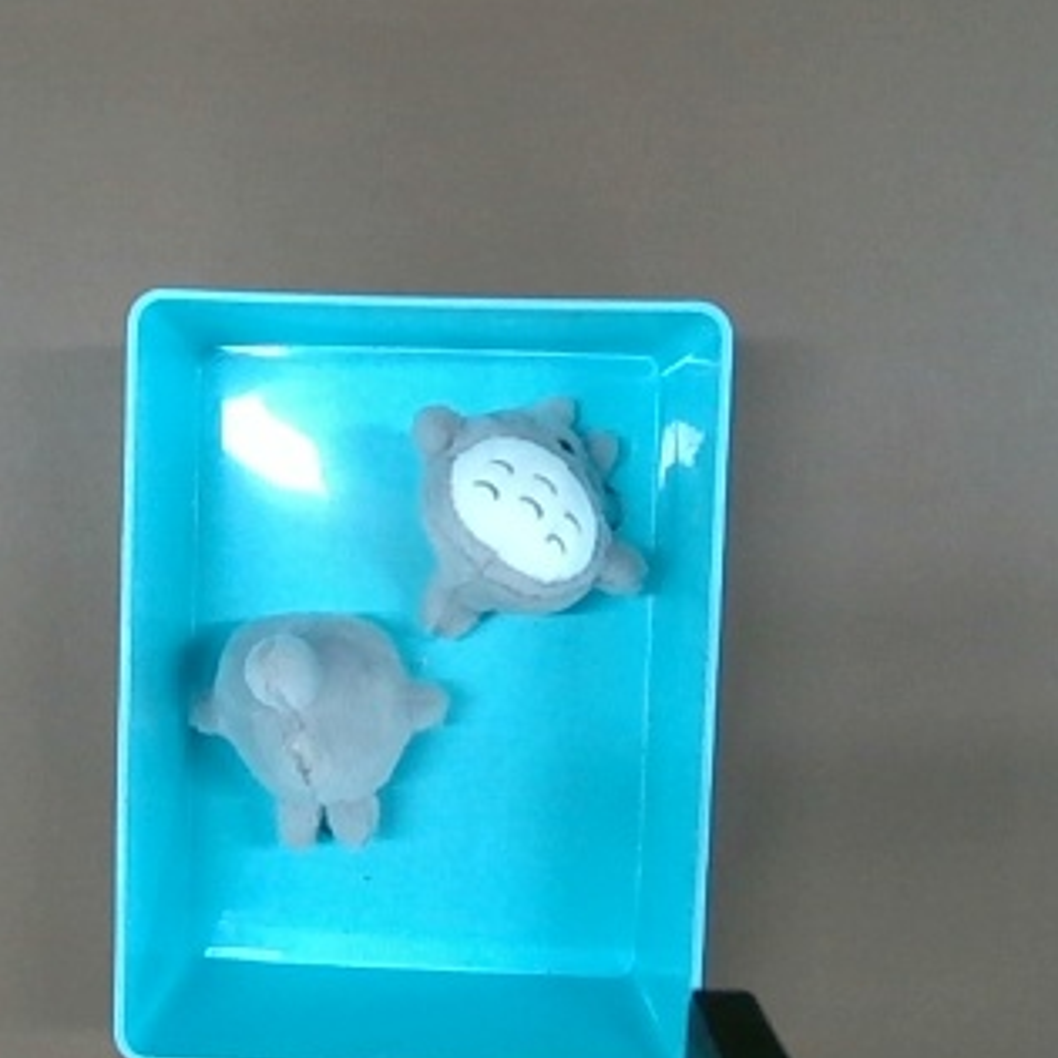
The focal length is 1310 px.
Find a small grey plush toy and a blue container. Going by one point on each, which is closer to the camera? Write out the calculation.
Small grey plush toy: at (317, 700), depth ≈ 55.3 cm
Blue container: at (512, 935), depth ≈ 63.3 cm
Compare the depths: 55.3 < 63.3
Closer: small grey plush toy
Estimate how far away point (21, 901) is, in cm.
63.7
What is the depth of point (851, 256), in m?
0.61
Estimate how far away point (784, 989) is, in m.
0.63
